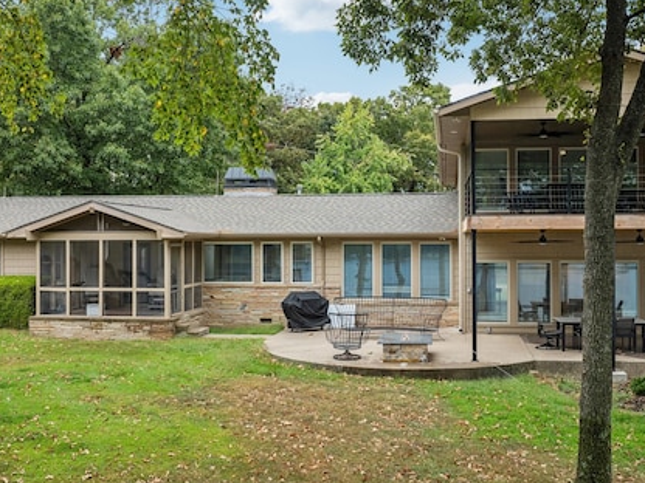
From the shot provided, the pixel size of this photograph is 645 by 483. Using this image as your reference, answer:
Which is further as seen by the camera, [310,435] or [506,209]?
[506,209]

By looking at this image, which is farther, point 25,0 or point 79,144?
point 79,144

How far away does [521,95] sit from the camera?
12082 millimetres

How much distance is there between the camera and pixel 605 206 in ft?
16.9

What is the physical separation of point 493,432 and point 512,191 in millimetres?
8240

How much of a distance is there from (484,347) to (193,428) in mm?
6955

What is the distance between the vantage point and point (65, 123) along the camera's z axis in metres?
25.5

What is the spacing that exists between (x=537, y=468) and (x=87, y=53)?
24352 millimetres

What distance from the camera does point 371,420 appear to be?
8101mm

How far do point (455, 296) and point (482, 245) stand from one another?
91.2 inches

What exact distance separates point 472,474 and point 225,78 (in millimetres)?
4907

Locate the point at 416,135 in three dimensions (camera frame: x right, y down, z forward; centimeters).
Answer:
(565, -636, 3516)

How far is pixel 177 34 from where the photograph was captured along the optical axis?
19.9 ft

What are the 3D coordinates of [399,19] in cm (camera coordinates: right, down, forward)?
(99, -286, 757)

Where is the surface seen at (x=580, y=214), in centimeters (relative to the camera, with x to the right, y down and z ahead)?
(539, -57, 1203)

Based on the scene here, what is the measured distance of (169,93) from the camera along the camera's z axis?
6.35 m

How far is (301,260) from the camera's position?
1761 cm

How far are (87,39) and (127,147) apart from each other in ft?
14.8

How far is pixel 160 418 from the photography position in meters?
8.15

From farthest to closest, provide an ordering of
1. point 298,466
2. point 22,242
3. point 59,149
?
point 59,149 → point 22,242 → point 298,466

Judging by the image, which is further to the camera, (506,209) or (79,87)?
(79,87)

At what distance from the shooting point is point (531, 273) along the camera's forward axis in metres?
14.4

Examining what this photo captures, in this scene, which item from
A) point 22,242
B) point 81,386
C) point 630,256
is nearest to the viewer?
point 81,386
